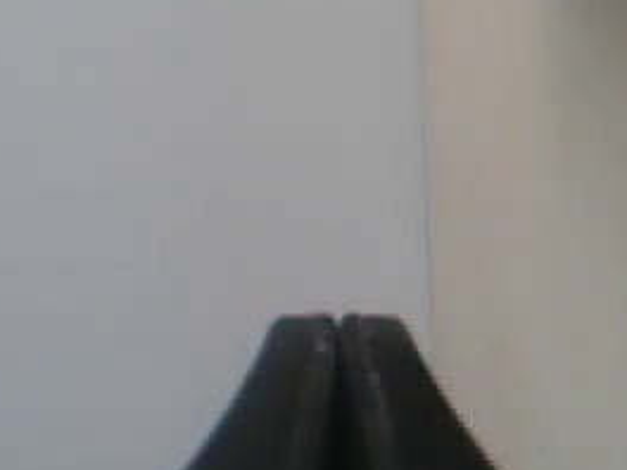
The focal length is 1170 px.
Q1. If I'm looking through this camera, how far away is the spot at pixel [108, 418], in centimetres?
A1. 71.3 centimetres

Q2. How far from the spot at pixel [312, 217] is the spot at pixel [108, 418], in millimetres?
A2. 168 millimetres

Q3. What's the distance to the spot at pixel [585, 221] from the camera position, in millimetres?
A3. 490 millimetres

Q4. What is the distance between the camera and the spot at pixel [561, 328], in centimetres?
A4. 53.3 centimetres

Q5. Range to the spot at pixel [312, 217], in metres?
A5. 0.707 metres

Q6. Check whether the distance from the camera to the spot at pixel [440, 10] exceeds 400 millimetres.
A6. yes

